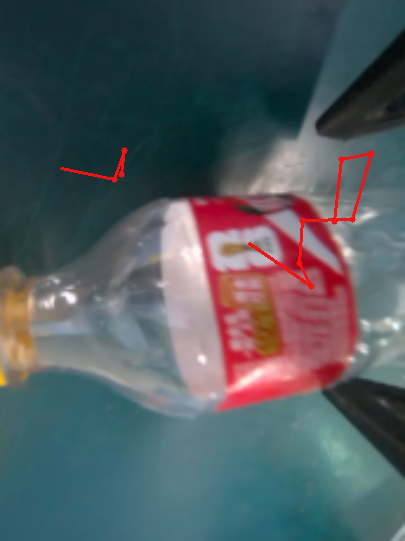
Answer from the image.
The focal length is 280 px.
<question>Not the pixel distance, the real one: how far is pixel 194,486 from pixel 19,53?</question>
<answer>9.0 inches</answer>
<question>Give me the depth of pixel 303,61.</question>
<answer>3.9 inches</answer>
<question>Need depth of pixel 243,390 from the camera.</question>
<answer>2.7 inches</answer>
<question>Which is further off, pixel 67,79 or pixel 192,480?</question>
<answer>pixel 192,480</answer>
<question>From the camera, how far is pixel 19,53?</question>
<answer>2.9 inches</answer>
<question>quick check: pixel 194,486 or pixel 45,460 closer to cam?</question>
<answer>pixel 45,460</answer>
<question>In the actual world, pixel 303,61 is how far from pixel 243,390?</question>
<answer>4.3 inches</answer>
